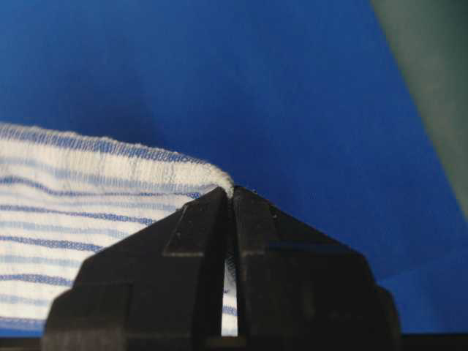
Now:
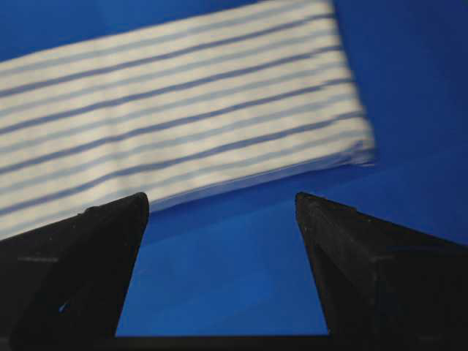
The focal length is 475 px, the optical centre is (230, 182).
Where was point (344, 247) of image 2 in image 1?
on the gripper
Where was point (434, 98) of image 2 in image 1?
[371, 211]
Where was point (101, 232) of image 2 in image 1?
on the gripper
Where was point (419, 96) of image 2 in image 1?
[354, 210]
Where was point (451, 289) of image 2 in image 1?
on the gripper
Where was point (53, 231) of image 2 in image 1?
on the gripper
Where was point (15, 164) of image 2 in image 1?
out of view
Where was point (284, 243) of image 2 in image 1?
out of view
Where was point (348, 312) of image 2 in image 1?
on the gripper
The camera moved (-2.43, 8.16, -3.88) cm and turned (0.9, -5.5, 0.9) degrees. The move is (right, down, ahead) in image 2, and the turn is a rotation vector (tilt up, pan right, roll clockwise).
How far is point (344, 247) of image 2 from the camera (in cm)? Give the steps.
In image 1: it moves with the camera, so can't triangulate
Estimated depth ≈ 10.9 cm
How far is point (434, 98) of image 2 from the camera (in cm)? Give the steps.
In image 1: (371, 211)
Lens distortion: small
Corrected for the turn = (371, 211) rotated by (-0.9, 5.5, -0.9) degrees = (423, 217)
Disparity in y = 217 - 98 = 119 px
Pixels from centre = 217 - 182 = 35 px
Depth = (focal length × move down - pixels from centre × move ahead) / disparity = (475 × 8.16 - 35 × (-3.88)) / 119 = (3876 - (-135.8)) / 119 = 4011.8 / 119 = 33.7 cm
